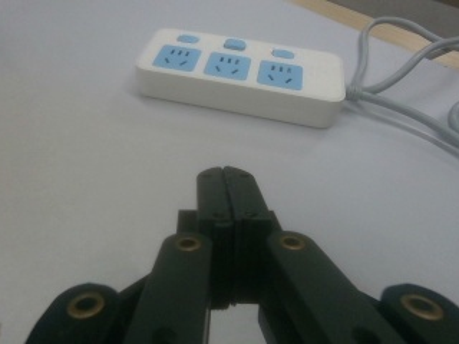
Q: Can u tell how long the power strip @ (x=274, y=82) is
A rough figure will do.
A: 16 centimeters
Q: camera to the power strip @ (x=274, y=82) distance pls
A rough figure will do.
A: 24 centimeters
